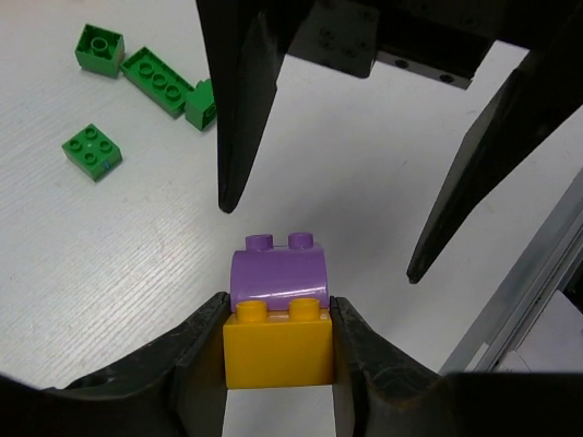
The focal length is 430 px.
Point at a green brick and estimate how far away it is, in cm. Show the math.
Pixel: (91, 149)
Endpoints: (78, 166), (107, 138)
Size in the image = sqrt((107 - 78)**2 + (166 - 138)**2) = 40 px
Real size ~ 3.3 cm
Distance from the camera = focal length * real size / size in the image = 430 * 3.3 / 40 = 35.5 cm
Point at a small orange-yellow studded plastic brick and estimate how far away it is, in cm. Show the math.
Pixel: (273, 349)
Endpoints: (277, 311), (280, 385)
Size in the image = sqrt((280 - 277)**2 + (385 - 311)**2) = 74 px
Real size ~ 2.2 cm
Distance from the camera = focal length * real size / size in the image = 430 * 2.2 / 74 = 12.8 cm
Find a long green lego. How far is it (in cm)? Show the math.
Pixel: (156, 79)
Endpoints: (129, 57), (184, 103)
Size in the image = sqrt((184 - 129)**2 + (103 - 57)**2) = 72 px
Real size ~ 6.4 cm
Distance from the camera = focal length * real size / size in the image = 430 * 6.4 / 72 = 38.2 cm
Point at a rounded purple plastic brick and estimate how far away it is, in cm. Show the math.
Pixel: (273, 274)
Endpoints: (230, 275), (326, 269)
Size in the image = sqrt((326 - 230)**2 + (275 - 269)**2) = 96 px
Real size ~ 3.2 cm
Distance from the camera = focal length * real size / size in the image = 430 * 3.2 / 96 = 14.3 cm
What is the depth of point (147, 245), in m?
0.358
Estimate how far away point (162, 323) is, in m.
0.342
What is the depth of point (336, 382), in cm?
11.9
